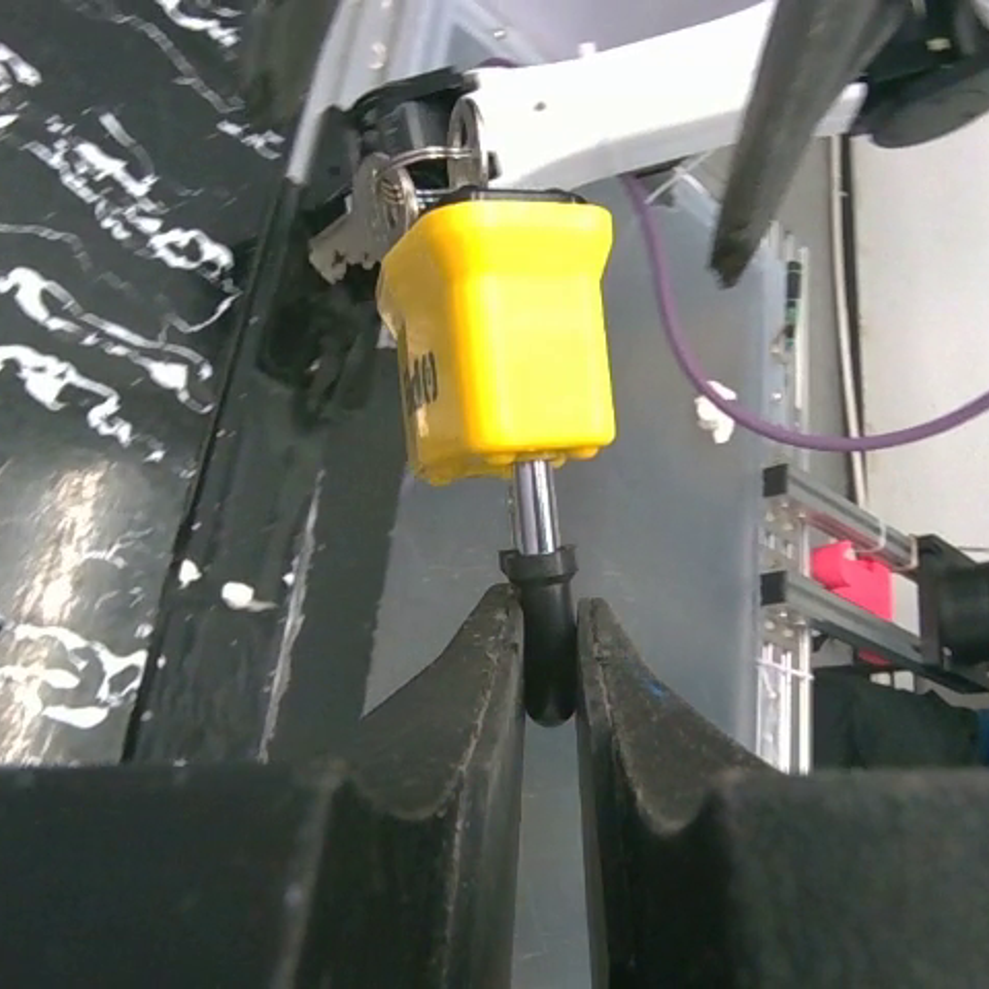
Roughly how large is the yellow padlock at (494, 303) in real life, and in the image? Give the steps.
Real size ≈ 3.8 cm
Endpoints: (493, 190), (498, 474)
Apparent size = √((498 - 493)² + (474 - 190)²) = 284 px
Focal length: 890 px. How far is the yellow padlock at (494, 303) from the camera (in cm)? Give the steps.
Depth = focal length · real size / apparent size = 890 · 3.8 / 284 = 11.9 cm
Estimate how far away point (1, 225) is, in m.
0.43
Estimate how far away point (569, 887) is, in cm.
58.8
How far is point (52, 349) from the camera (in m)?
0.43
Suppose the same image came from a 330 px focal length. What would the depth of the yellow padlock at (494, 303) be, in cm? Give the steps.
Depth = focal length · real size / apparent size = 330 · 3.8 / 284 = 4.4 cm
